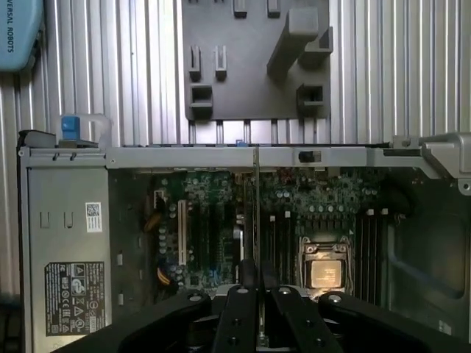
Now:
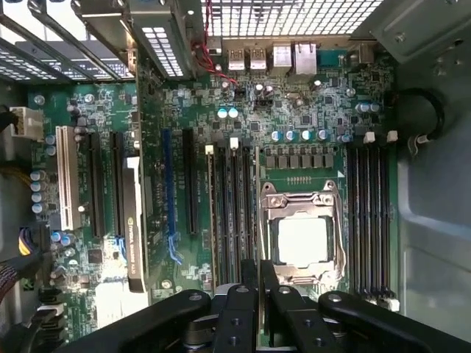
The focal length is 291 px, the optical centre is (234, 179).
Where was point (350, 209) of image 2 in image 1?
[356, 255]
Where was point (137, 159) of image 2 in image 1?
[241, 231]
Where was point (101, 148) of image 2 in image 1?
[202, 213]
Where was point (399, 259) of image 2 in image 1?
[387, 287]
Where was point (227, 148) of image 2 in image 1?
[282, 216]
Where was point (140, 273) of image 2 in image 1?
hidden
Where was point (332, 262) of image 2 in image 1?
[344, 288]
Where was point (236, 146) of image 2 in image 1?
[289, 216]
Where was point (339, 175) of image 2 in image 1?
[350, 233]
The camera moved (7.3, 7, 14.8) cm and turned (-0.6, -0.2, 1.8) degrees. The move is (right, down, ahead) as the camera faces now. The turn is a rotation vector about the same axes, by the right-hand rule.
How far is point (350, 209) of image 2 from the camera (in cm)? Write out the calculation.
Match in image 1: (356, 255)
Lens distortion: small
With the camera's turn undone = (356, 255) rotated by (0.6, 0.2, -1.8) degrees = (359, 248)
Parallax in y = 248 − 209 = 39 px
Pixels from centre = 248 − 179 = 69 px
Depth = (focal length × move down − pixels from centre × move ahead) / parallax = (291 × 7 − 69 × 14.8) / 39 = (2037 − 1021.2) / 39 = 1015.8 / 39 = 26.0 cm
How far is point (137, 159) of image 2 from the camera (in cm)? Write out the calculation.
Match in image 1: (241, 231)
Lens distortion: small
With the camera's turn undone = (241, 231) rotated by (0.6, 0.2, -1.8) degrees = (244, 228)
Parallax in x = 244 − 137 = 107 px
Pixels from centre = 244 − 234 = 10 px
Depth = (focal length × move right − pixels from centre × move ahead) / parallax = (291 × 7.3 − 10 × 14.8) / 107 = (2124.3 − 148) / 107 = 1976.3 / 107 = 18.5 cm
